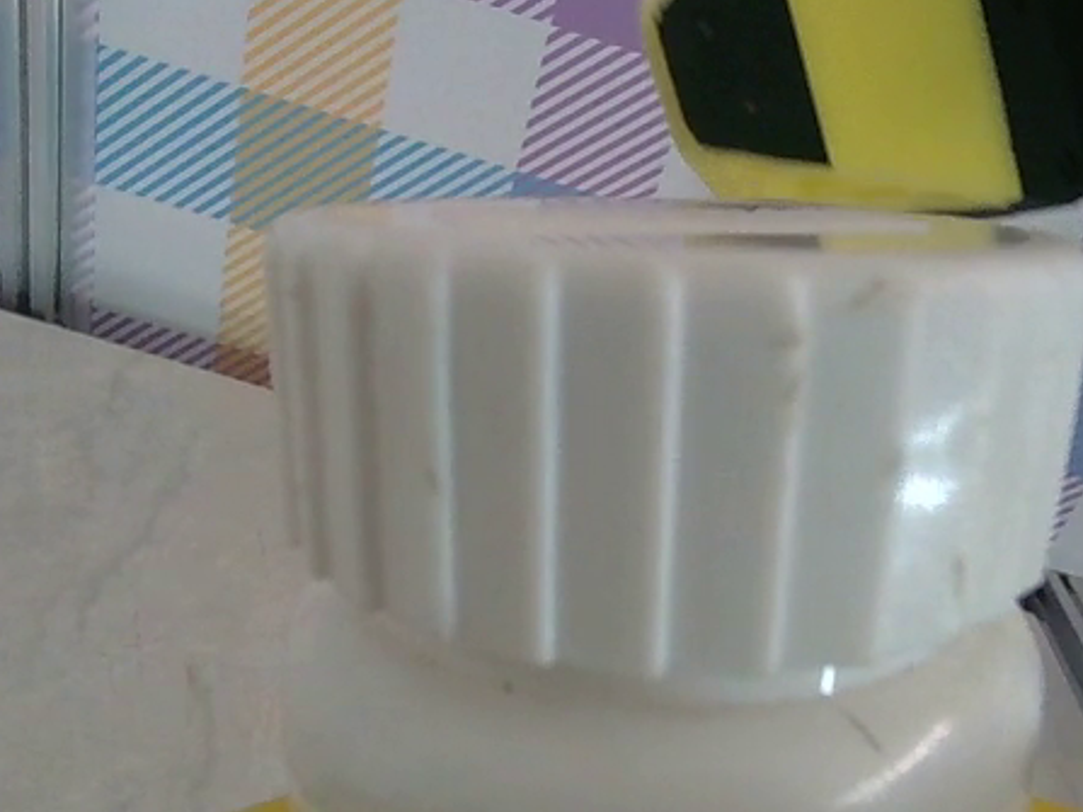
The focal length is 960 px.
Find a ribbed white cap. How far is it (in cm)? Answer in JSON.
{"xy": [623, 439], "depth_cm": 3.9}
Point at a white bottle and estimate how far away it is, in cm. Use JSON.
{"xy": [672, 490], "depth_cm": 4.0}
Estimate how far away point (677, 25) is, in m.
0.100
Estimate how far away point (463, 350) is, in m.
0.040
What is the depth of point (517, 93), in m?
0.578
